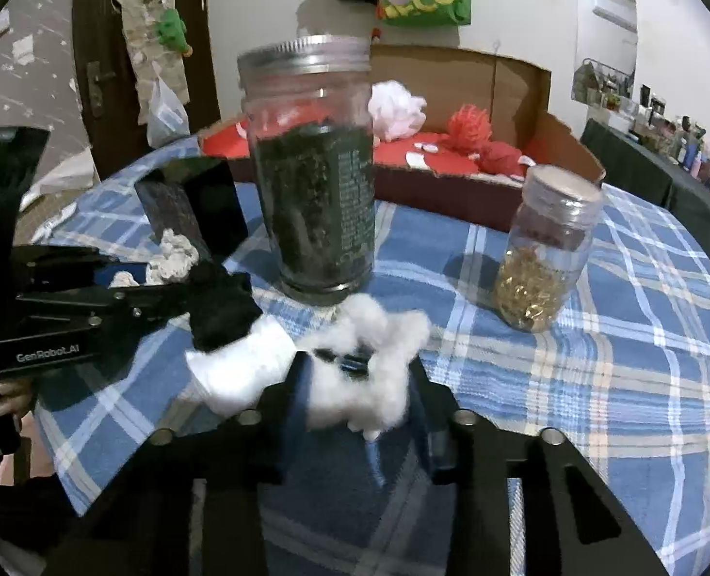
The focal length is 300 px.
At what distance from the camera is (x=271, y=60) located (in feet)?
0.263

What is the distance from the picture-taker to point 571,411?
104 millimetres

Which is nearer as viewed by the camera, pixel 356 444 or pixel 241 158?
pixel 356 444

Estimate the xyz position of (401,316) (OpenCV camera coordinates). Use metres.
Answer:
(0.018, 0.011, 0.118)

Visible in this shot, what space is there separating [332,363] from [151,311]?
0.333ft

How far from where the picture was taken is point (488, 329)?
0.141 metres

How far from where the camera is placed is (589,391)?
0.108 meters

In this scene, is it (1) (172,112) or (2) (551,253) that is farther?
(1) (172,112)

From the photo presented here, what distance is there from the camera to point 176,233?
0.593 feet

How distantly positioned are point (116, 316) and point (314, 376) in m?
0.101

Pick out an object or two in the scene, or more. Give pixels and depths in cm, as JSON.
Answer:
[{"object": "fluffy white scrunchie", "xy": [376, 360], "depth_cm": 10.9}, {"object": "plaid cloth", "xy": [600, 363], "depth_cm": 11.4}]

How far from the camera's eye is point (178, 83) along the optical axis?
1.014 meters

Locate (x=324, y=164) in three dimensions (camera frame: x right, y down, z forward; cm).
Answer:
(-1.2, -4.8, 11.0)

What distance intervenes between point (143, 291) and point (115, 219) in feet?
0.749

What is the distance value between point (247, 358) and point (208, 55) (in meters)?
1.805

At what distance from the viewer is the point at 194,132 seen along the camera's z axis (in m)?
1.276

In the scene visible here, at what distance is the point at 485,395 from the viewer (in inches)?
4.58

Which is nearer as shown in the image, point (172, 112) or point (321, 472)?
point (321, 472)
